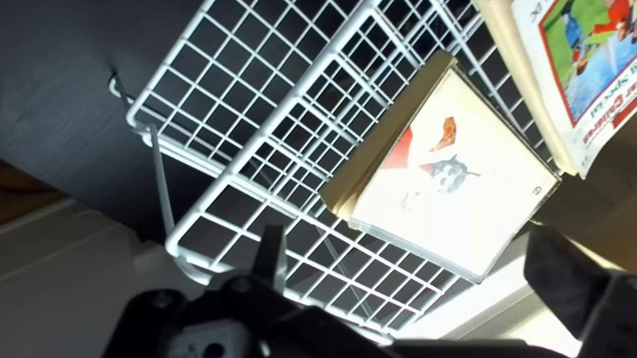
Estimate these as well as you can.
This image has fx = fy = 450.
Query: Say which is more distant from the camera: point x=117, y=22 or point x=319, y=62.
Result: point x=117, y=22
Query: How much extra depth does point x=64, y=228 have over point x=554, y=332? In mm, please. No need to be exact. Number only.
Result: 463
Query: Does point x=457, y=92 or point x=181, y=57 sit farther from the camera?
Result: point x=181, y=57
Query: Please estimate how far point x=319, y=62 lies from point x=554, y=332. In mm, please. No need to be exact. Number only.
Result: 457
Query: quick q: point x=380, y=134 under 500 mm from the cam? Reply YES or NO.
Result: YES
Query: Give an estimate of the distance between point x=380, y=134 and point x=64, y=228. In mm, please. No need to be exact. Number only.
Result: 941
